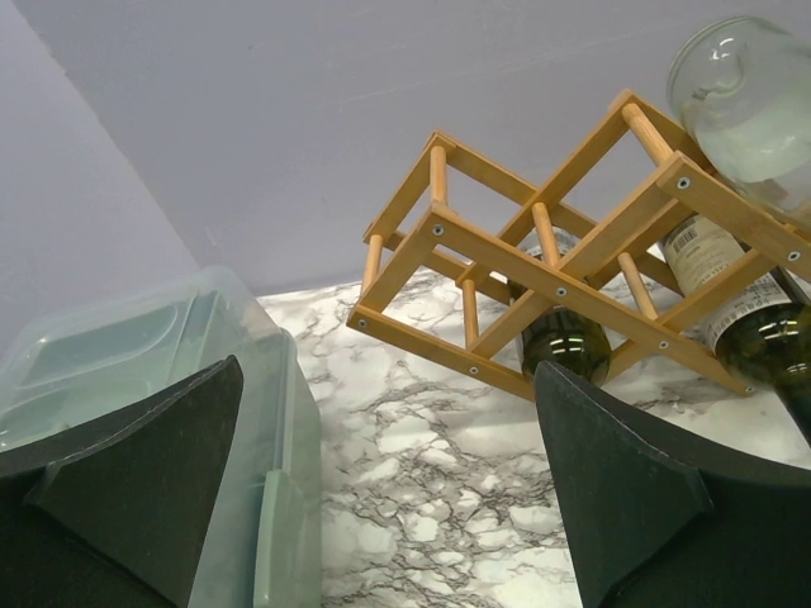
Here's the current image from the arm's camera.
How far do I need to slide sideways to line up with the wine rack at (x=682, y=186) (inches)?
Answer: 6.7 right
How far forward until the jaws are level with the bottle at (x=561, y=336) (inches)? Number only.
Answer: 6.1
Estimate the left/right move needed to align the gripper with the bottle at (x=561, y=336). Use inches.
Answer: 5.0 right
Forward gap along the tool axis between gripper tips and the wine rack (inches)? Number only.
Answer: 6.5
